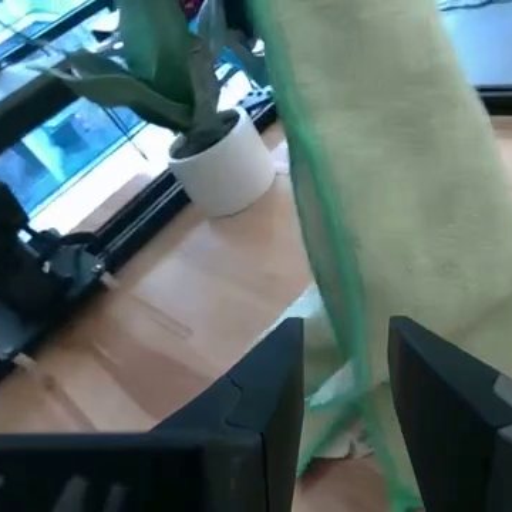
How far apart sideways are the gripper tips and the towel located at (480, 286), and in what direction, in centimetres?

right by 6.1 centimetres

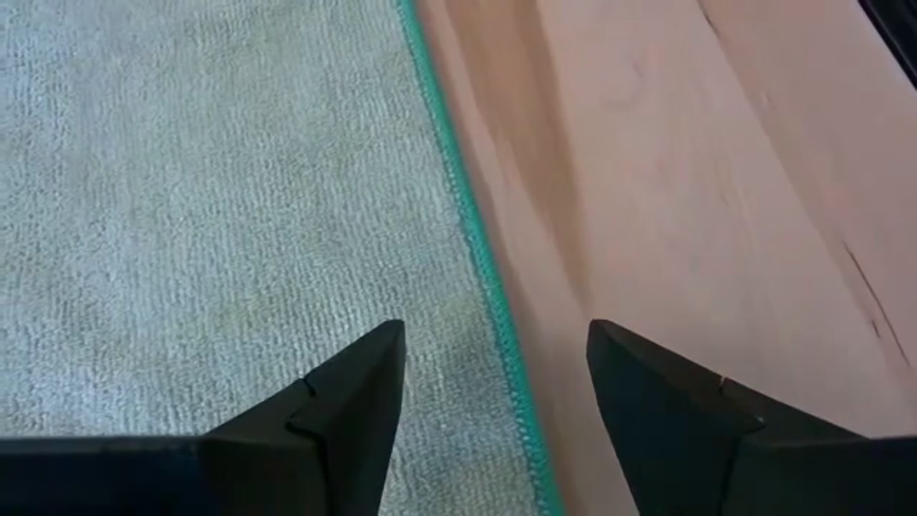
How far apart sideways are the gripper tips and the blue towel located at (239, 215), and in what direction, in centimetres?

left by 7.6 centimetres

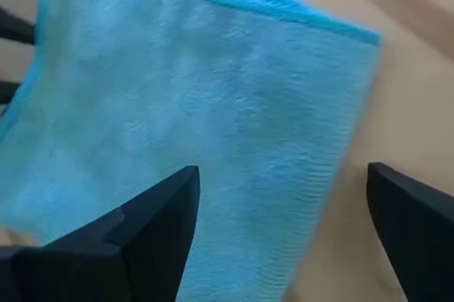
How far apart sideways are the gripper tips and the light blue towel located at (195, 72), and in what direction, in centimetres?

left by 3.5 centimetres

